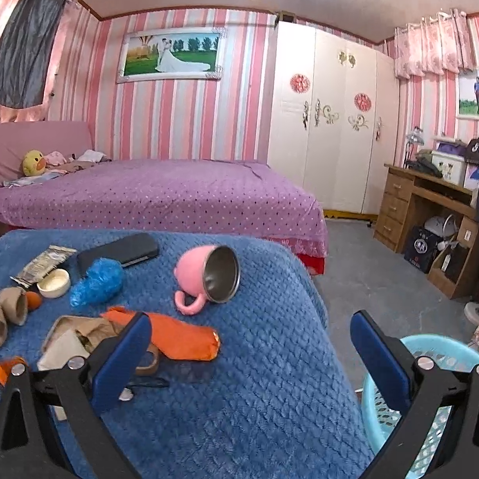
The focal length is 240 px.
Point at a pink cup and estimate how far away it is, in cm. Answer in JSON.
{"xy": [213, 273], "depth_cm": 36.9}
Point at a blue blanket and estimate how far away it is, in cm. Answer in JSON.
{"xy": [269, 416], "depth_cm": 17.3}
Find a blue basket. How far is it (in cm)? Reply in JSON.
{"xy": [376, 415], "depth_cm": 16.4}
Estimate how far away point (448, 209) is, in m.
1.446
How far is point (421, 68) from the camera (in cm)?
159.0
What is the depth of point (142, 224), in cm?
99.6
